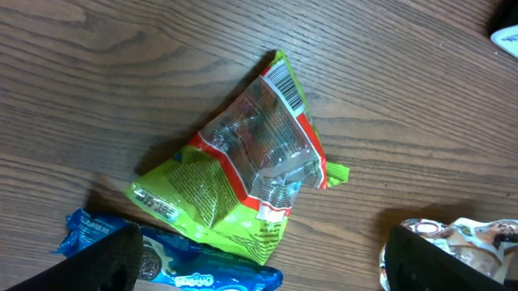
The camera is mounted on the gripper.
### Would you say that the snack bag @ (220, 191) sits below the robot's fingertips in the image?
No.

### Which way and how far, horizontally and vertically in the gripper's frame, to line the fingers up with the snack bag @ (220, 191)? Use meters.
It's 0.03 meters left and 0.05 meters down.

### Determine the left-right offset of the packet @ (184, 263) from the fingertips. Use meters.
Estimate: 0.07 meters left.

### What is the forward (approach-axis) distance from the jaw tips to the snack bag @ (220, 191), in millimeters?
Roughly 97 millimeters.

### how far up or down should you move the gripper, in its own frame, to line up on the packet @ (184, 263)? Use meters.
You'd move 0.12 meters down.

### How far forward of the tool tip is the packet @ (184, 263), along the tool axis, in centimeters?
Approximately 9 centimeters.

